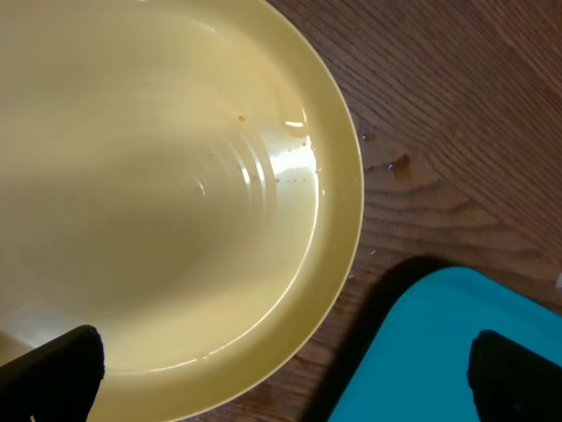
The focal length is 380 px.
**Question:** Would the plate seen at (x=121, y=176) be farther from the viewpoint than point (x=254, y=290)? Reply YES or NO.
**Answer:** NO

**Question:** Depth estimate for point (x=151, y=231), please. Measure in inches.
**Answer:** 7.0

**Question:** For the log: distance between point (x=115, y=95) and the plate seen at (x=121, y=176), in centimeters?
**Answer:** 3.4

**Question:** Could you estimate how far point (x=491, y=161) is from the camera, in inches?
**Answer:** 9.5

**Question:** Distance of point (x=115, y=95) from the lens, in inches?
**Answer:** 6.4

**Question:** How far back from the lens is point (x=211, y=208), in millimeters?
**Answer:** 184

